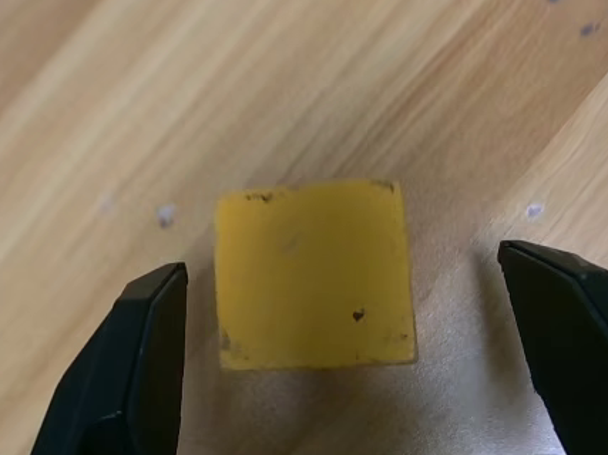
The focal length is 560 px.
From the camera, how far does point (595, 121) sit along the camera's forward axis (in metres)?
0.159

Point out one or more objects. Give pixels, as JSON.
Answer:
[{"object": "yellow block", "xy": [315, 272]}]

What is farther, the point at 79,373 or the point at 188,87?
the point at 188,87

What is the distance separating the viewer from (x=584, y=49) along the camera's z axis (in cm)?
16.5

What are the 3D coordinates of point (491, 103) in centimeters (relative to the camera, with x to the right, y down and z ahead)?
(5.4, -3.6, 16.5)

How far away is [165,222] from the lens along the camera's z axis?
0.164 meters

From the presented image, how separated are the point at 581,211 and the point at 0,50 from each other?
0.187 meters

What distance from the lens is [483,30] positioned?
17.1 centimetres

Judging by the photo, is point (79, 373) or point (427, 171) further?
point (427, 171)

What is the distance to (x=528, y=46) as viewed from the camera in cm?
16.7

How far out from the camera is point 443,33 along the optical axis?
172 mm

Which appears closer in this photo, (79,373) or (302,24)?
(79,373)

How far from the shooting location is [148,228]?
0.538ft

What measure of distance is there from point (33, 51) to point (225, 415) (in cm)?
13.3

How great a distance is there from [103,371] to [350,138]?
107 mm

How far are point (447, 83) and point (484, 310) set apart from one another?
0.067m

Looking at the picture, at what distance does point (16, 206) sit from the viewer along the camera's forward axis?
0.561ft

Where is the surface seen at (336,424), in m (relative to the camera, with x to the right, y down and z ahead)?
(0.009, 0.052, 0.147)
